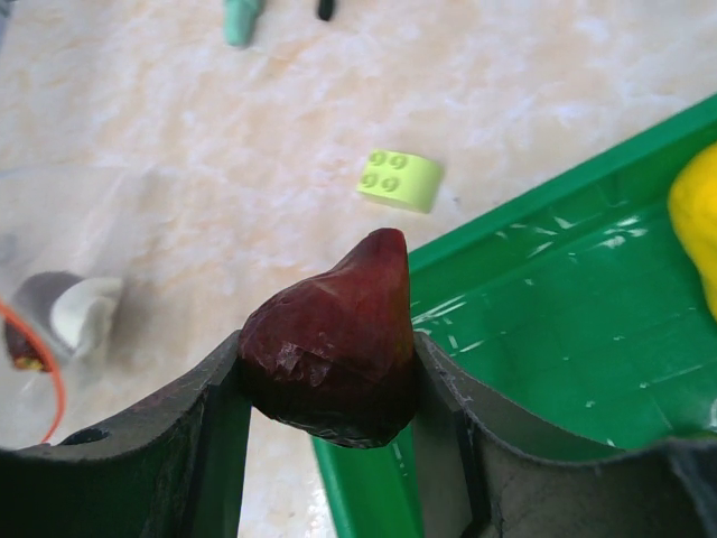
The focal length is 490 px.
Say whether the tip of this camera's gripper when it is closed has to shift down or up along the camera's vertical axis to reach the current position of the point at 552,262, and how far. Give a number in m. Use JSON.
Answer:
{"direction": "up", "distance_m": 0.025}

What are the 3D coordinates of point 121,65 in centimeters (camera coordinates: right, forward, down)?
(-27.3, 54.8, -23.4)

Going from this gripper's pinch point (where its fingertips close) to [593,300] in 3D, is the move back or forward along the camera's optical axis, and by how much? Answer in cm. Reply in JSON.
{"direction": "forward", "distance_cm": 11.3}

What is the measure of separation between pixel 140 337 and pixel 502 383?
0.308m

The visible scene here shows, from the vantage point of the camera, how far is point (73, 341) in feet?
1.224

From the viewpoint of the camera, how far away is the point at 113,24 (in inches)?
22.92

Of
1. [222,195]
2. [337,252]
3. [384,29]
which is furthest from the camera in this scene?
[222,195]

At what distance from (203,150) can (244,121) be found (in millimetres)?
50

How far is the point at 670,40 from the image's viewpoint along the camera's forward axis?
11.06 inches

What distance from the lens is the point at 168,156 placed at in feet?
1.525

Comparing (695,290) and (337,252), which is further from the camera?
(337,252)

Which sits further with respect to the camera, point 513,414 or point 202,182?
point 202,182

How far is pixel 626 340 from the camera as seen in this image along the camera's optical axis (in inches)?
9.86

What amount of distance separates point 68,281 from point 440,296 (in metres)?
0.328

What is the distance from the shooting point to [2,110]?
66.3 centimetres

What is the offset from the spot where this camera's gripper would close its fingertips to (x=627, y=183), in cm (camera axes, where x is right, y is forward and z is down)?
(13.7, 8.6, -6.3)

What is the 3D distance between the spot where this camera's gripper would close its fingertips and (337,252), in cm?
20.2

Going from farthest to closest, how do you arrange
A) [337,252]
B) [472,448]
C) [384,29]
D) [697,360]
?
[384,29] → [337,252] → [697,360] → [472,448]

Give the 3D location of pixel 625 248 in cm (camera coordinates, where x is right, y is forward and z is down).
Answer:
(14.3, 26.2, -1.1)

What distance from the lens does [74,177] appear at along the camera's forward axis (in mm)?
532

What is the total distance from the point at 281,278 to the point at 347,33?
21.0 centimetres

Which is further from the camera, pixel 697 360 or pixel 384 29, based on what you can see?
pixel 384 29

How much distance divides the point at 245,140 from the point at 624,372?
33.3cm

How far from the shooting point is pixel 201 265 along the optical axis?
406 millimetres

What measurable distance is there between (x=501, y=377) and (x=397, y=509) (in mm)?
93

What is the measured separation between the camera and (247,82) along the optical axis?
43.9cm

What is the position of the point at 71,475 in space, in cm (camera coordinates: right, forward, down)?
(-2.6, 4.3, 1.9)
